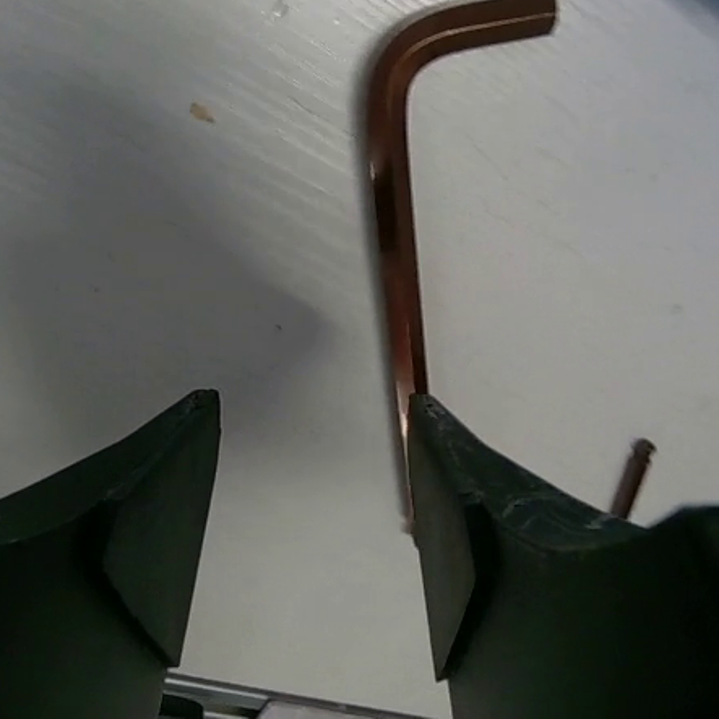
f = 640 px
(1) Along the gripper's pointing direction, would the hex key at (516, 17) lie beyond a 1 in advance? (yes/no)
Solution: yes
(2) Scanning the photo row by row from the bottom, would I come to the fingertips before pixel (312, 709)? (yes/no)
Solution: no
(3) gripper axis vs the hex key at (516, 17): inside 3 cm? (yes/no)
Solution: no
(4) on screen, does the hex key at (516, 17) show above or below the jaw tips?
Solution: above
